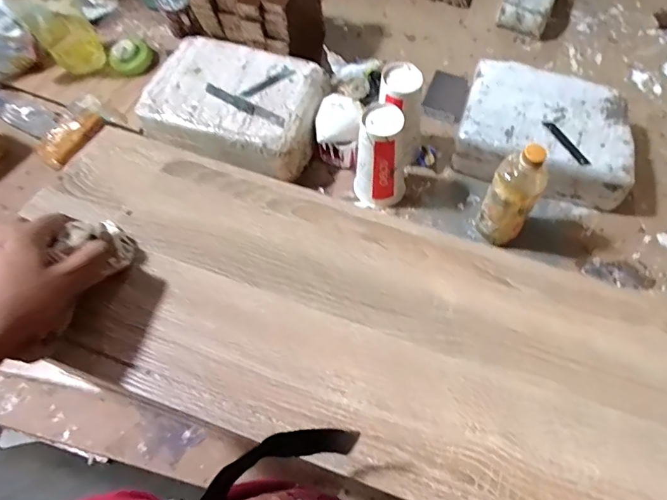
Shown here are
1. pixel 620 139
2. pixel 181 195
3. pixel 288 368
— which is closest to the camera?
pixel 288 368

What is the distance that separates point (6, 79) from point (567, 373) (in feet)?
3.543

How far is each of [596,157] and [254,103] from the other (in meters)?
0.565

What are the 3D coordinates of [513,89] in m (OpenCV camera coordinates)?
(0.314, -0.281, 0.770)

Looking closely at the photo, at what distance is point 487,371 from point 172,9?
956 millimetres

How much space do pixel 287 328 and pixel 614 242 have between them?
1.968 feet

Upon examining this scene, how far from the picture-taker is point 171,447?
61.7cm

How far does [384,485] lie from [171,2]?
97.1cm

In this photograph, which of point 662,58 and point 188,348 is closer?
point 188,348

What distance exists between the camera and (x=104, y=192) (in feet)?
1.749

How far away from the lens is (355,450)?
366mm

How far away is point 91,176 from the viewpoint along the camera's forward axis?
1.817 ft

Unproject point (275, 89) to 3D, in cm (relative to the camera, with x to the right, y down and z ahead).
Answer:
(-9.5, -27.6, 81.6)

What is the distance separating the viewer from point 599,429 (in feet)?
1.186

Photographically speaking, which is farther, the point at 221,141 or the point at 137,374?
the point at 221,141

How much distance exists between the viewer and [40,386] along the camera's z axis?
0.674m

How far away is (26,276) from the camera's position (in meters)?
0.379

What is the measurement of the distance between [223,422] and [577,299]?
1.109ft

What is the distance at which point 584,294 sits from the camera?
42.9 cm

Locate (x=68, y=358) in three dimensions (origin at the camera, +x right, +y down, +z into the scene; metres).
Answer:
(-0.211, 0.088, 0.412)

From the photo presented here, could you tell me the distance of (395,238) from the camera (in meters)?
0.470

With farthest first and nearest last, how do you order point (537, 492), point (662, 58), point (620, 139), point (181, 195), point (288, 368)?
point (662, 58), point (620, 139), point (181, 195), point (288, 368), point (537, 492)

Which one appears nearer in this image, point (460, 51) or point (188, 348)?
point (188, 348)
